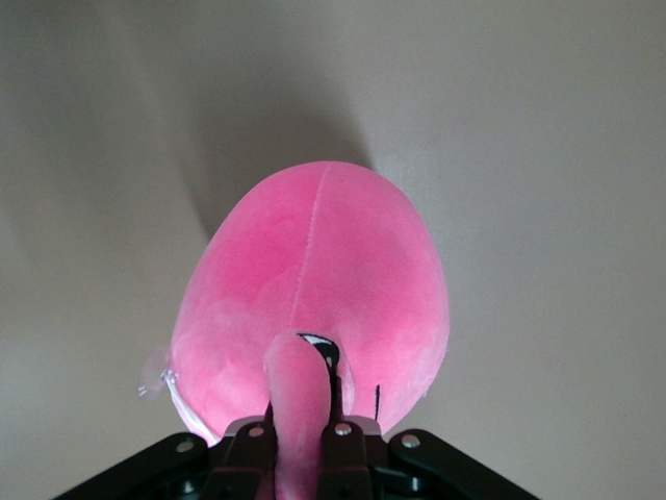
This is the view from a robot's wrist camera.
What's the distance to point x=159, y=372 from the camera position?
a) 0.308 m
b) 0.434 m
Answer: b)
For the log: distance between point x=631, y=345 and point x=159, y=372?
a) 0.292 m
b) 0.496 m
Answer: b)
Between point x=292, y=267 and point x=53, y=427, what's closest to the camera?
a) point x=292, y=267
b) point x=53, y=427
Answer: a)
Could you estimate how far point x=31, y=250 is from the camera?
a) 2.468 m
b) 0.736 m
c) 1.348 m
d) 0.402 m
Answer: d)
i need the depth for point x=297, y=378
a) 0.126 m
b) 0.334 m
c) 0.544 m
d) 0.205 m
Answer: a)
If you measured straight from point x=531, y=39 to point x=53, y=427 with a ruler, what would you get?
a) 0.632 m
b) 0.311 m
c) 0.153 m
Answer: a)
